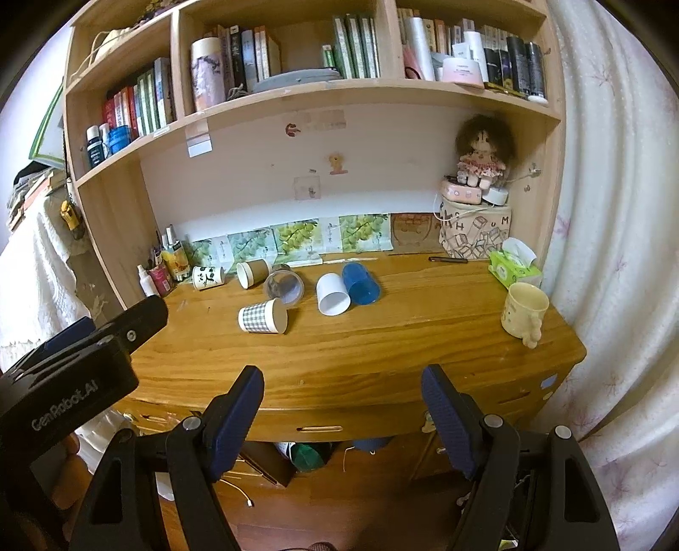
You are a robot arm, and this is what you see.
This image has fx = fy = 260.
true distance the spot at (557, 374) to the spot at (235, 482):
46.5 inches
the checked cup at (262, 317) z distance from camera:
19.1 inches
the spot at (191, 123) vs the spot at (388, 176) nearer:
the spot at (191, 123)
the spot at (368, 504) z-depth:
30.1 inches
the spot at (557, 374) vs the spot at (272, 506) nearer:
the spot at (557, 374)
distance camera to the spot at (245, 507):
29.6 inches
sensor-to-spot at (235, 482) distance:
33.0 inches
